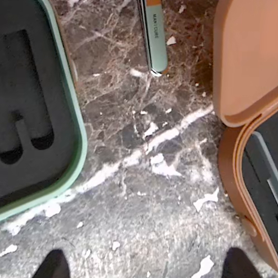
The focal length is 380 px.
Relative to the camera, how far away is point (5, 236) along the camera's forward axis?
21.1cm

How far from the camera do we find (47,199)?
201 millimetres

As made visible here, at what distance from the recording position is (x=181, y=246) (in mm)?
246

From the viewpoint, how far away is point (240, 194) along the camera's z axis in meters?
0.234

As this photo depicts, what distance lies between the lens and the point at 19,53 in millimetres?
189

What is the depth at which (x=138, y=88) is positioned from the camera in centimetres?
22.2

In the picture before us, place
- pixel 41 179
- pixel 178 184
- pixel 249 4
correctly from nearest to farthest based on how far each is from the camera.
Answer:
pixel 249 4, pixel 41 179, pixel 178 184

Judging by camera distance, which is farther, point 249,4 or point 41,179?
point 41,179

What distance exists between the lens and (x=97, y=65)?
0.212 meters

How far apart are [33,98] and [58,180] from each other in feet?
0.135

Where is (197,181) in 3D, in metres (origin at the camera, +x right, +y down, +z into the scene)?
(0.036, 0.022, 0.244)

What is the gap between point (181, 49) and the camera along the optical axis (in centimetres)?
22.8

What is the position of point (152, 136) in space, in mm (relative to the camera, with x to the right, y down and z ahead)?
(8, -3, 230)

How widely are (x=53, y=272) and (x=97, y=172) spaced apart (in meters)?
0.130

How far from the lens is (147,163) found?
9.10 inches

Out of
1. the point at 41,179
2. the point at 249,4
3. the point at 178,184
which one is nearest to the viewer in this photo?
the point at 249,4

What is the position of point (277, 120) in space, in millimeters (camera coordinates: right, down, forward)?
(87, -12, 239)

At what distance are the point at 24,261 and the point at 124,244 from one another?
0.054 meters

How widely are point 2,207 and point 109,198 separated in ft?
0.190

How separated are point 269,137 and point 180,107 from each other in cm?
5.8
